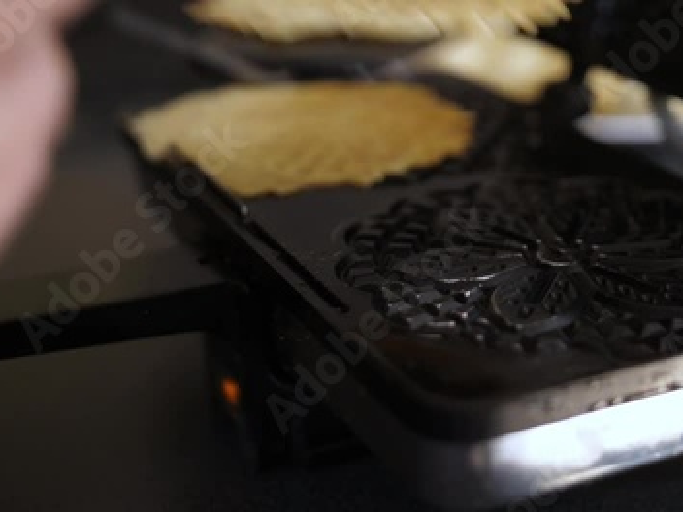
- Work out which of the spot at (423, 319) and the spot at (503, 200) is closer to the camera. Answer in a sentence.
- The spot at (423, 319) is closer.
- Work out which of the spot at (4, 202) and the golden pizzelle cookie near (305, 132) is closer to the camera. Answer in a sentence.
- The spot at (4, 202) is closer.
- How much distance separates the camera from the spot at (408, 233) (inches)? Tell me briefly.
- Maybe 18 inches.
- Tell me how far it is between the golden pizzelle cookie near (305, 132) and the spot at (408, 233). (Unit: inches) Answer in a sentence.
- They're about 4 inches apart.
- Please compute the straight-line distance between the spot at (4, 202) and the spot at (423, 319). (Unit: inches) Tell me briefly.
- Just about 5 inches.
